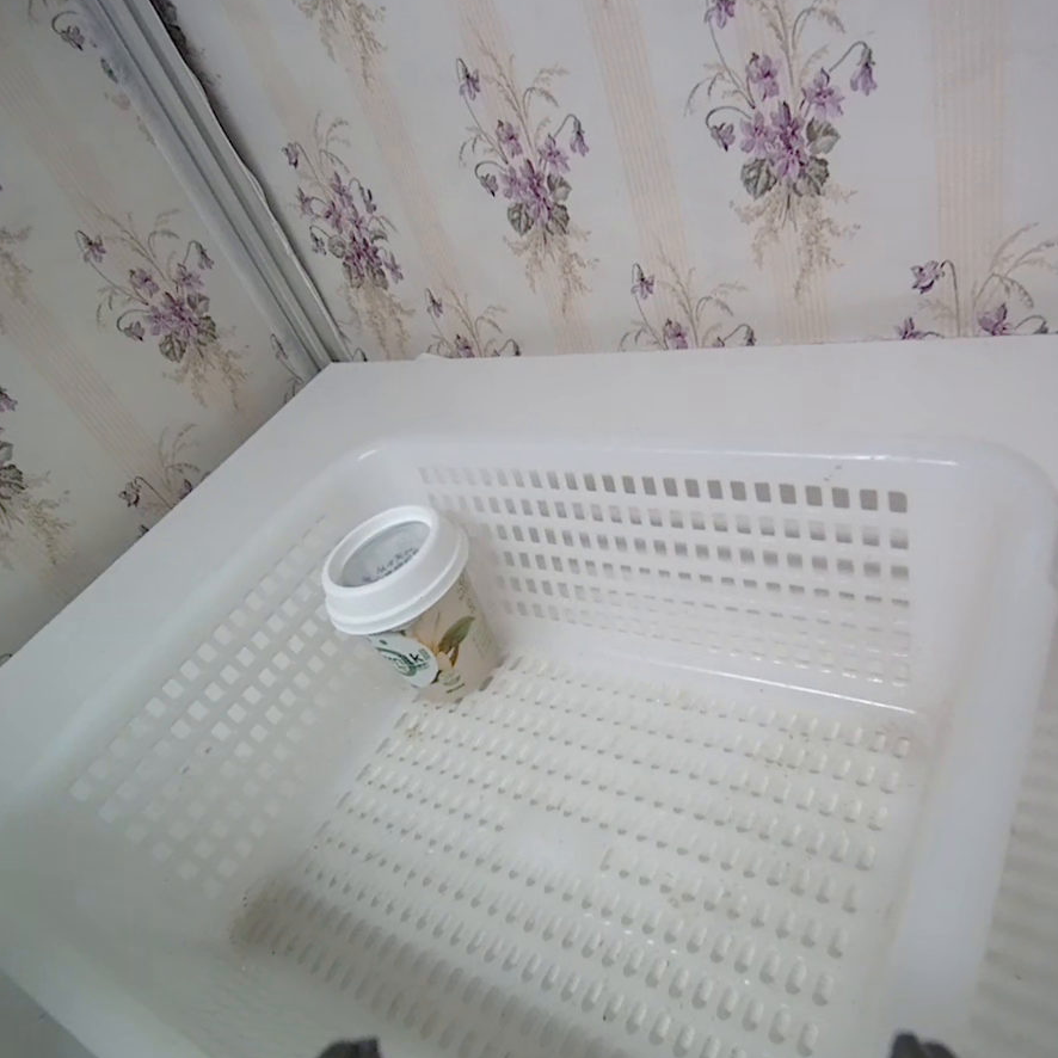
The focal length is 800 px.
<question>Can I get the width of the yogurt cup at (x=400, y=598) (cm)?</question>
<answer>6.7 cm</answer>
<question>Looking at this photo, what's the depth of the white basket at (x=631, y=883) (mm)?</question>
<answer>322 mm</answer>
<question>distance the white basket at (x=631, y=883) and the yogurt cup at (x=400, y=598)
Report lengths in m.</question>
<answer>0.160 m</answer>
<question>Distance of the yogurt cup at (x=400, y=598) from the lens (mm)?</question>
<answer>373 mm</answer>
